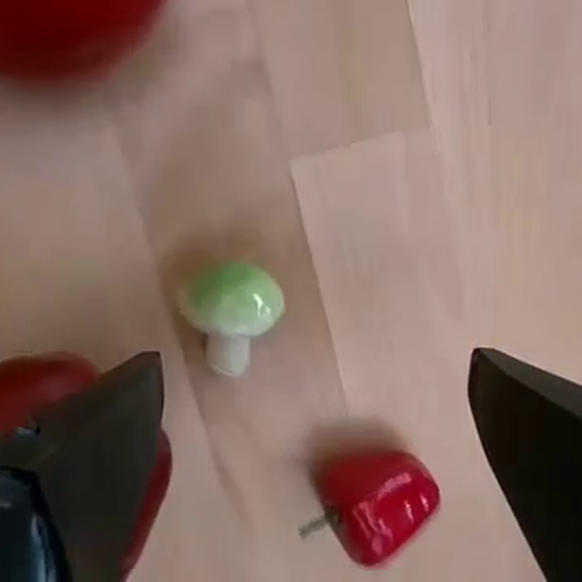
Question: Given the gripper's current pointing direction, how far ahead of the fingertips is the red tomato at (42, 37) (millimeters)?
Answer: 25 millimeters

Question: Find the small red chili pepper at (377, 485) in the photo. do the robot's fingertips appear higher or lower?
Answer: higher

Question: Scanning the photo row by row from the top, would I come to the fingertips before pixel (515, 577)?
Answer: yes

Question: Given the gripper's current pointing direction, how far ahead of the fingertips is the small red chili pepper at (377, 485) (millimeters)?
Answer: 38 millimeters

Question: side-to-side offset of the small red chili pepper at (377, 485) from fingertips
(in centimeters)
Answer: right 2.7 centimeters

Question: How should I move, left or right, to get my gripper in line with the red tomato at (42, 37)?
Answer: left

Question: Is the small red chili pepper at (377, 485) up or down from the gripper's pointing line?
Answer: down

